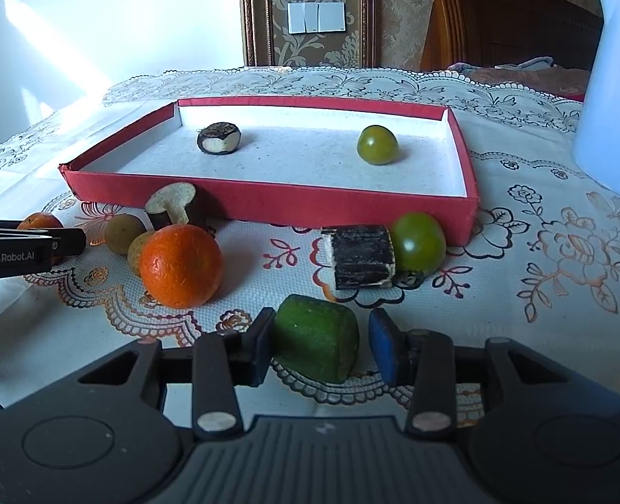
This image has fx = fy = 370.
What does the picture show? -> A black gripper is around a green chunk on a patterned tablecloth, with other fruit and cut pieces in and around a shallow red and white box.
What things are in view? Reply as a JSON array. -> ["shallow red and white box", "round green fruits", "orange citrus fruits", "small brownish round fruits", "green chunk", "dark-skinned cut pieces", "patterned tablecloth", "black grippers", "wall switches"]
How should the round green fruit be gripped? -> Gently, around its sides, without squeezing hard
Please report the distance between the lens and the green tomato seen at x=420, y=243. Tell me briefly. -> Maybe 17.8 centimeters.
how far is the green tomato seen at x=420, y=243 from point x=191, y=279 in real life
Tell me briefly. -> Just about 11.3 centimeters.
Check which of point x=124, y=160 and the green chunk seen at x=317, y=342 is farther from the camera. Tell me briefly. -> Point x=124, y=160 is deeper.
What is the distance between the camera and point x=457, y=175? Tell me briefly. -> It's roughly 26.2 centimeters from the lens.
